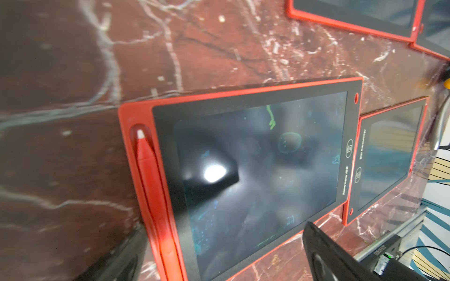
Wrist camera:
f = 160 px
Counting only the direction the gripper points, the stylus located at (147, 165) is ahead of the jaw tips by 0.008 metres.
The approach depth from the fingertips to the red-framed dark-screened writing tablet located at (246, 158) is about 0.036 metres.
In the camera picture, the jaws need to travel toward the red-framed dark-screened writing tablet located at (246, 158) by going up.
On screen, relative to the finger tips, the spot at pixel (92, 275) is lower.
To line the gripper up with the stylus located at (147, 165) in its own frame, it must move 0.038 metres up.
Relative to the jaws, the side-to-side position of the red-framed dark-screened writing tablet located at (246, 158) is 0.016 metres right.
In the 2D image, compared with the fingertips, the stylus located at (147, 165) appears higher.
